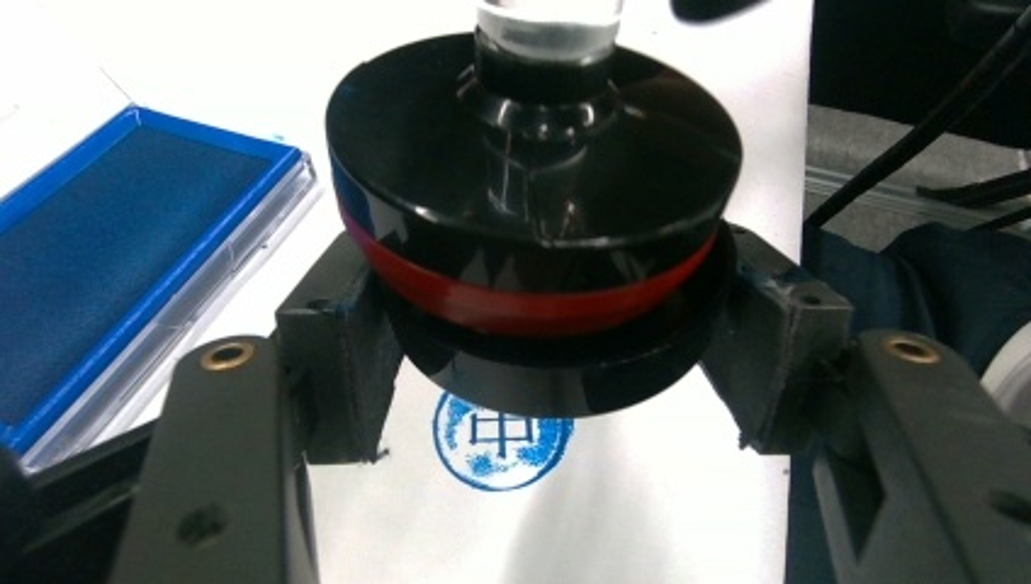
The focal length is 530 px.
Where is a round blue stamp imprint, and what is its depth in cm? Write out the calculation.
Location: (499, 448)
Opposite edges: (433, 434), (559, 462)
Size in pixels = sqrt((559 - 433)^2 + (462 - 434)^2) = 129 px
Actual size: about 3.8 cm
Distance from the camera = focal length * actual size / size in pixels = 530 * 3.8 / 129 = 15.6 cm
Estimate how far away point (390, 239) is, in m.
0.07
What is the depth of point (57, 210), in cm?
19.0
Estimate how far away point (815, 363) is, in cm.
7.4
